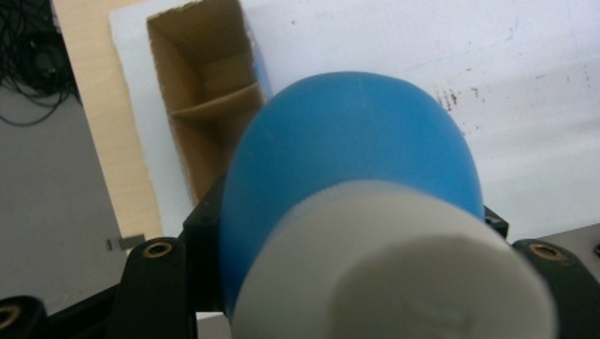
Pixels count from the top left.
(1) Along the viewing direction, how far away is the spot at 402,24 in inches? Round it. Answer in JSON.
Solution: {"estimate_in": 18}
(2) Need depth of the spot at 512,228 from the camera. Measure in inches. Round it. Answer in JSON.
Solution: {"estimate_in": 18}
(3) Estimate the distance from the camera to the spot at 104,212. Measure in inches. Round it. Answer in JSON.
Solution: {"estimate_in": 46}
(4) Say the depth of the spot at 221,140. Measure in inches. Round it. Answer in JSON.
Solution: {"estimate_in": 18}
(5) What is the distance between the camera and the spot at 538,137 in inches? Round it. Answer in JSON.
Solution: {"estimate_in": 18}
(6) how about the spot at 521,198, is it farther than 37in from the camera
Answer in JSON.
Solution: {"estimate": false}
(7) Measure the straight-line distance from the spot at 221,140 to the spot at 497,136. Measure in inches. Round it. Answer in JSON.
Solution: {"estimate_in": 16}
